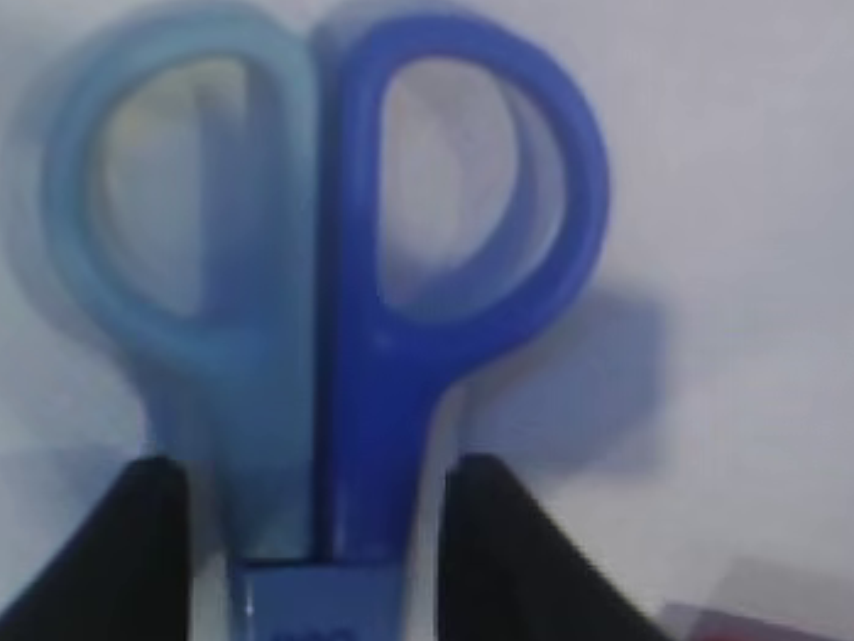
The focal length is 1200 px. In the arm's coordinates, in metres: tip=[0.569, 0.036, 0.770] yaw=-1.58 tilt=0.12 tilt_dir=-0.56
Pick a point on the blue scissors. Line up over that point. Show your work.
Blue scissors: at (319, 385)
Spot straight below the gripper: (317, 540)
Offset right in the picture ≈ 0.000 m
Offset up in the picture ≈ 0.017 m
Picture right, in the arm's axes = (cos(yaw), sin(yaw)) = (cos(-1.58), sin(-1.58)) = (-0.009, -1.000)
Picture up, in the arm's axes = (-sin(yaw), cos(yaw)) = (1.000, -0.009)
Move = offset right × picture right + offset up × picture up = 0.000 × (-0.009, -1.000) + 0.017 × (1.000, -0.009) = (0.017, 0.000) m
New position = tip + move = (0.569, 0.036) + (0.017, 0.000) = (0.586, 0.036) m
Distance to move = √(0.017² + 0.000²) = 0.017 m
Lined up before the move (within 0.02 m)? 0.017 < 0.02, so yes
